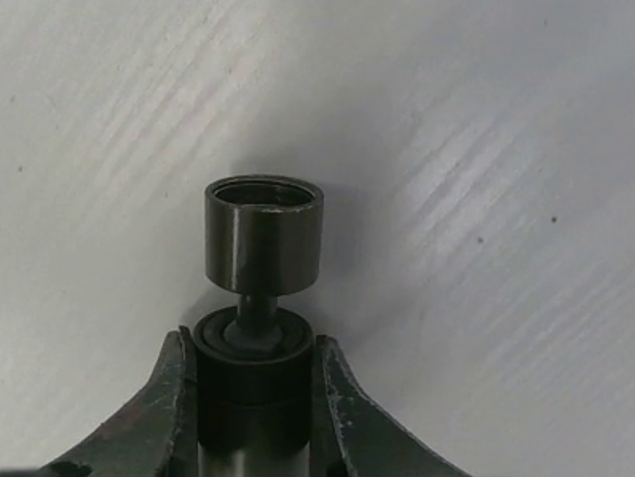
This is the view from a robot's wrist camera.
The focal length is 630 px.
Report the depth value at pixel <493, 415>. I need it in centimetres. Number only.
15.6
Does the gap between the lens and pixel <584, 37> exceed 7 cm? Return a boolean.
true
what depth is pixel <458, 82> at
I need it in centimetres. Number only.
12.9
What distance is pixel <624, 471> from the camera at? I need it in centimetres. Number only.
16.0
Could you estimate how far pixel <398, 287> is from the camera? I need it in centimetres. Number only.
14.4
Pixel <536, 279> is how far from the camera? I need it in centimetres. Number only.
14.3
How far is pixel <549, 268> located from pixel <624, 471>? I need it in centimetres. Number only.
6.2
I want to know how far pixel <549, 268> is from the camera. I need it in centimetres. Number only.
14.2
